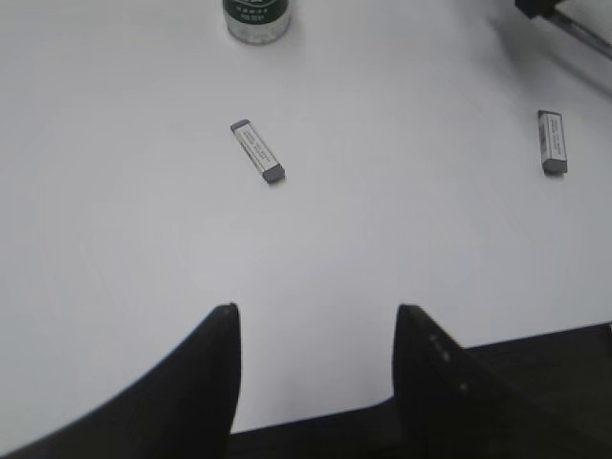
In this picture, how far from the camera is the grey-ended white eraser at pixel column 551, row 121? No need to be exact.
The camera is 39 cm from the grey-ended white eraser at pixel column 551, row 121.

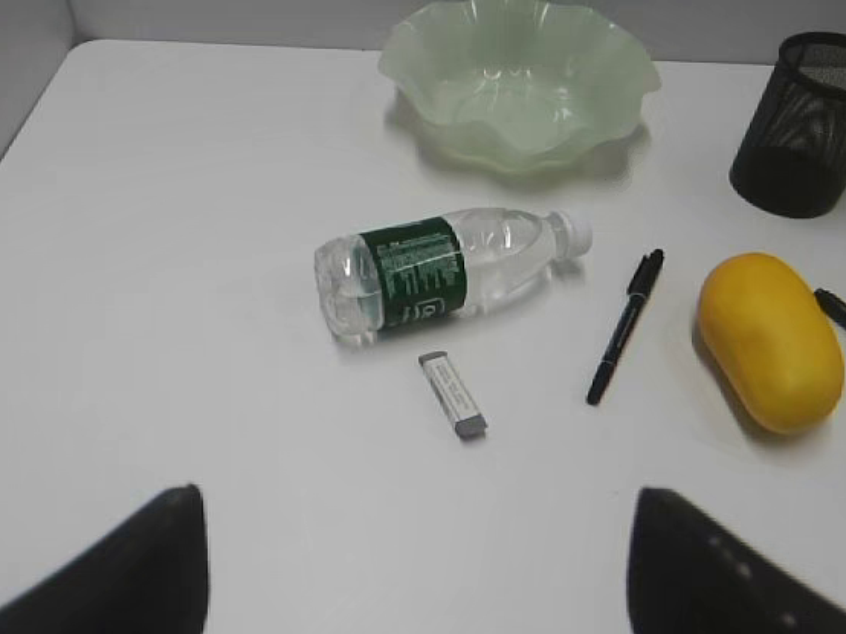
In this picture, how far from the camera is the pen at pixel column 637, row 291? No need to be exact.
The camera is 48 cm from the pen at pixel column 637, row 291.

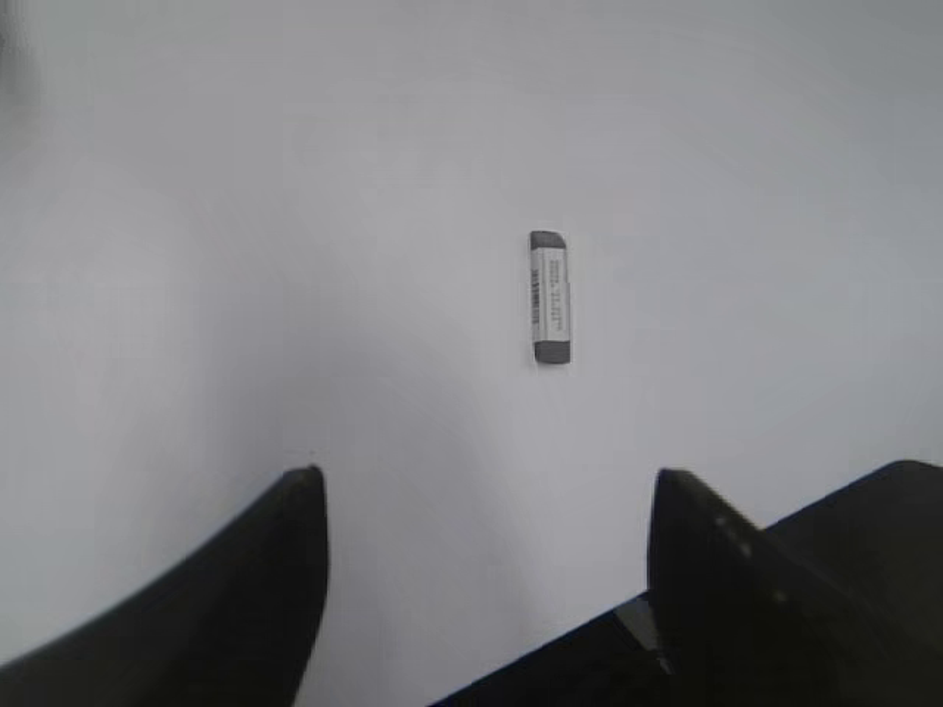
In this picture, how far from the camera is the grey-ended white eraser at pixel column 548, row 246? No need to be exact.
The camera is 34 cm from the grey-ended white eraser at pixel column 548, row 246.

